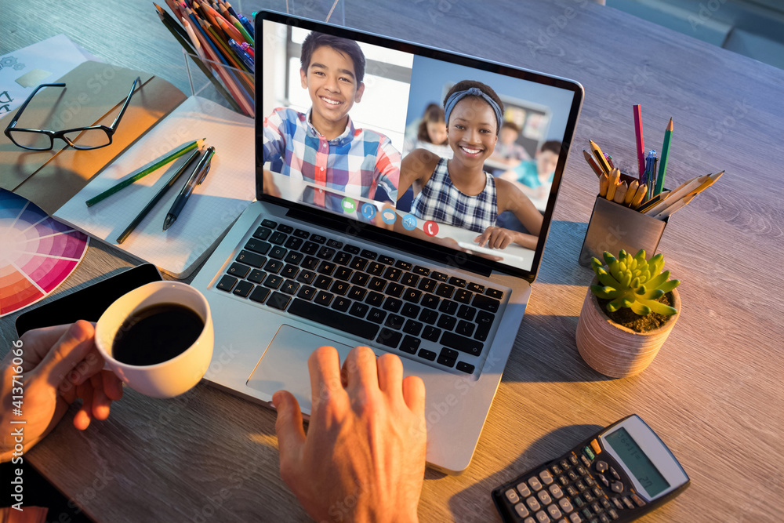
approx. length of the notebook page located at column 200, row 205 - 20.5 cm
farther from camera (the laptop keyboard located at column 366, row 295 vs the white coffee cup located at column 172, row 368) - the laptop keyboard
line length the white coffee cup located at column 172, row 368 to the laptop keyboard located at column 366, row 295 - 21.1 cm
true length of the laptop keyboard located at column 366, row 295 - 25.4 cm
the woven plant pot located at column 618, row 340_width - 8.9 cm
